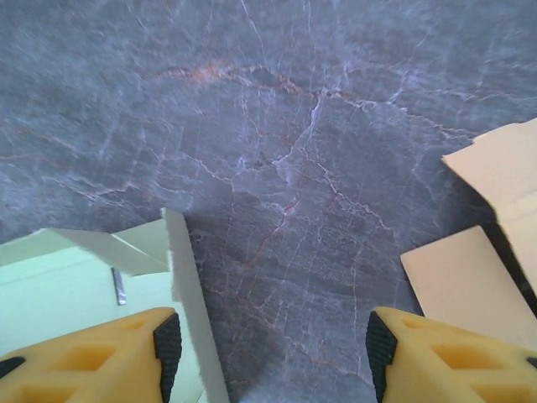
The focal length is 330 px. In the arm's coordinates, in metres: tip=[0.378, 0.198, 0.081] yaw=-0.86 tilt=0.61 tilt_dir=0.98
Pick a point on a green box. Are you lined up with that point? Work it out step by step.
Green box: at (75, 285)
Spot straight below the gripper: (297, 290)
Gap right in the image ≈ -0.119 m
Gap up in the image ≈ 0.000 m
Image right, in the arm's axes = (cos(yaw), sin(yaw)) = (cos(-0.86), sin(-0.86)) = (0.652, -0.758)
Image up, in the arm's axes = (-sin(yaw), cos(yaw)) = (0.758, 0.652)
Move = gap right × image right + gap up × image up = -0.119 × (0.652, -0.758) + 0.000 × (0.758, 0.652) = (-0.078, 0.090) m
Target = tip + move = (0.378, 0.198) + (-0.078, 0.090) = (0.300, 0.288) m
Length of the move = √((-0.078)² + 0.090²) = 0.119 m
Lined up (within 0.02 m)? 0.119 ≥ 0.02, so no
